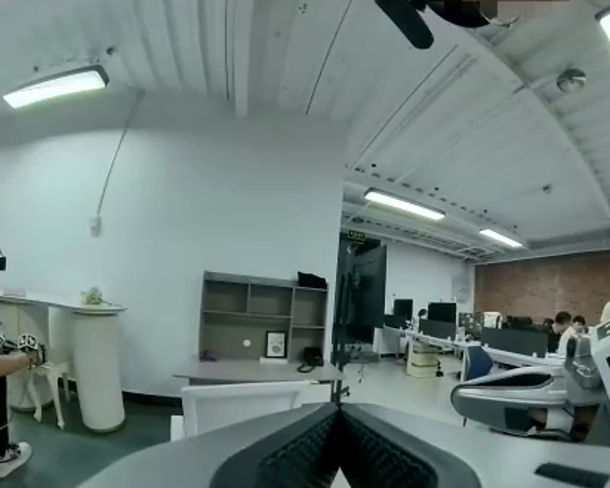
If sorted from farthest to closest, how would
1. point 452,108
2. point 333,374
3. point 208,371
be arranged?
point 452,108
point 333,374
point 208,371

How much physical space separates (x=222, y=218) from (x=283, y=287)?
2.196ft

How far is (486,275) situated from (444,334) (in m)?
3.299

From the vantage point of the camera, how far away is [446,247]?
4271 millimetres

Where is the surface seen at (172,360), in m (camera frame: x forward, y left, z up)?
(1.355, 0.969, -0.766)

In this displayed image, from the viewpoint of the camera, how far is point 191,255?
1540 mm

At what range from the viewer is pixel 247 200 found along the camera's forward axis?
1701 millimetres

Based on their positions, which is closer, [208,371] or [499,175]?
[208,371]

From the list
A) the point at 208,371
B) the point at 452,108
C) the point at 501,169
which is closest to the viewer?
the point at 208,371

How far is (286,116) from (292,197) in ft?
2.586

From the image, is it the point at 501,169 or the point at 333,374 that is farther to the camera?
the point at 501,169

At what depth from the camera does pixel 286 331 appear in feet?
5.094

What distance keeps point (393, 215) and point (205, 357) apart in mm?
3446

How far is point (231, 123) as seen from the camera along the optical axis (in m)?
1.804

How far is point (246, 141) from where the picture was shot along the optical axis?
1796mm

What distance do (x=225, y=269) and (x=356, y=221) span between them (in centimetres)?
290.3

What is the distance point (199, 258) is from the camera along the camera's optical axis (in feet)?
5.075

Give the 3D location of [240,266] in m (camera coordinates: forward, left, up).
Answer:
(1.594, 0.461, -0.155)

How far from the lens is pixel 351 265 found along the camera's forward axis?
2.181 m

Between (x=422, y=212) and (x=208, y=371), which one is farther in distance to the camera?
(x=422, y=212)

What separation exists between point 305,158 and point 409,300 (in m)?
3.136

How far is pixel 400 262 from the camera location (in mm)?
4098

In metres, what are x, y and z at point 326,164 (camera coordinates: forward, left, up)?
(1.914, -0.170, 0.680)
